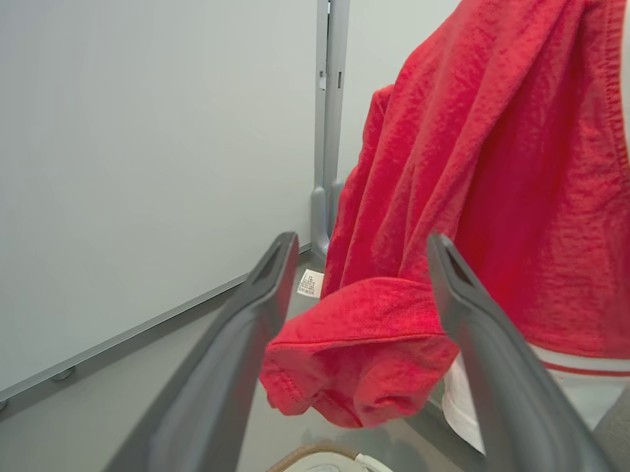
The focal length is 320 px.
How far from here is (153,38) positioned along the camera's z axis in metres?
0.449

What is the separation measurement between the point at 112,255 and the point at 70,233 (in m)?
0.071

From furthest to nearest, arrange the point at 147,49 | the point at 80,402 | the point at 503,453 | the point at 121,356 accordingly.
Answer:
1. the point at 121,356
2. the point at 80,402
3. the point at 147,49
4. the point at 503,453

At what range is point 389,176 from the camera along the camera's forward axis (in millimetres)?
202

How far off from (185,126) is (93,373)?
0.495 m

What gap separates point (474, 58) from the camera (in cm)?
14.1

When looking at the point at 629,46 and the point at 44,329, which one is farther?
the point at 44,329

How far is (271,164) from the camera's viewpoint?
0.676 m

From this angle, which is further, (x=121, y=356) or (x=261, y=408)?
(x=121, y=356)

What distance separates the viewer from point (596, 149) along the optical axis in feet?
0.408

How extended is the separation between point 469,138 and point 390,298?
9.0 centimetres

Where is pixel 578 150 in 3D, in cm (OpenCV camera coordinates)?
(12.2, -4.0, 13.0)

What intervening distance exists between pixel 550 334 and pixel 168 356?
2.255 ft

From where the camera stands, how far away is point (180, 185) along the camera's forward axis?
1.879 feet

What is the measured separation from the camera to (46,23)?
37.4 cm

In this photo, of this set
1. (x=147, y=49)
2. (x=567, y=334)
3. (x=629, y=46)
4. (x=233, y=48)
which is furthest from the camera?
(x=233, y=48)

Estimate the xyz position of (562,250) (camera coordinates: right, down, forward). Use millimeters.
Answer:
(122, 7, 142)

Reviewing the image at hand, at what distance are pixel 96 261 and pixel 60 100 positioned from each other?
24.3 centimetres

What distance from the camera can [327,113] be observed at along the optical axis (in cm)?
71.8

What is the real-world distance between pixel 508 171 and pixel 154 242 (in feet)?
1.893

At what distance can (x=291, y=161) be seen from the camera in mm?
708

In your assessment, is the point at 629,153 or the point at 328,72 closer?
the point at 629,153

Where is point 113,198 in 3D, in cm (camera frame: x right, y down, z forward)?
(-30.3, -5.8, 51.1)
